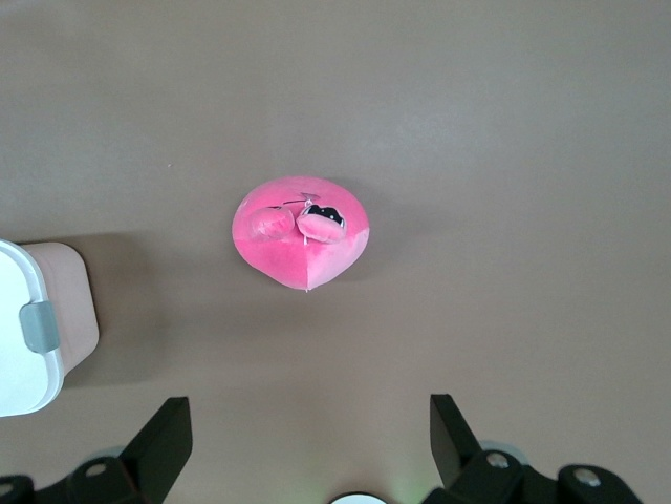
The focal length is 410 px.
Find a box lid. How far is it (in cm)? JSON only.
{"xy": [31, 366], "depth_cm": 52.3}
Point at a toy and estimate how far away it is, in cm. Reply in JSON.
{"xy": [299, 226], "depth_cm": 46.8}
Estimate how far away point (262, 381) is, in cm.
68.7
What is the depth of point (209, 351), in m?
0.679
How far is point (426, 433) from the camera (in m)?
0.698
